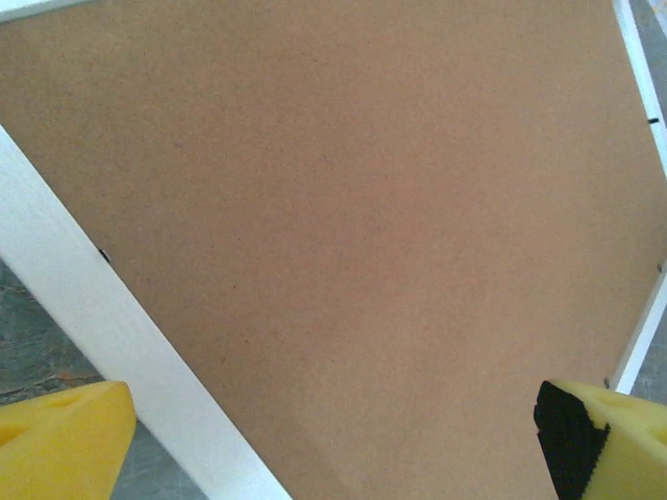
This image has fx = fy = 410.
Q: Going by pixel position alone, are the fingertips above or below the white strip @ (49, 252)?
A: below
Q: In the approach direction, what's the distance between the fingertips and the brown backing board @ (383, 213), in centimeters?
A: 11.4
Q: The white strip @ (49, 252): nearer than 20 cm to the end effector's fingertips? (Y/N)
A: Y
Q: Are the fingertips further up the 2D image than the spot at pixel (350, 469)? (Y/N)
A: Y
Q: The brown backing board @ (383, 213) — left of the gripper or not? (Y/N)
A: N
